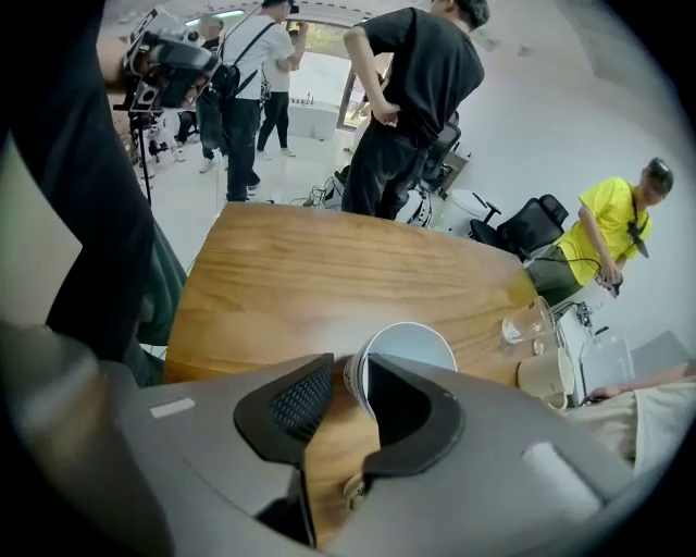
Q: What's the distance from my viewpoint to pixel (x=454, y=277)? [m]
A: 0.30m.
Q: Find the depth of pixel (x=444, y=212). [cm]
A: 170cm.
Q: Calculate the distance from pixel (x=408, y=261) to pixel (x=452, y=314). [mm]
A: 125mm.
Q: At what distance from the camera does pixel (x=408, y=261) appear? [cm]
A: 29cm.
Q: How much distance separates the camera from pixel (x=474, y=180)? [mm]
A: 1850mm.
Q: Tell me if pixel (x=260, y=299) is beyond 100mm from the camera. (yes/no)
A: Yes.
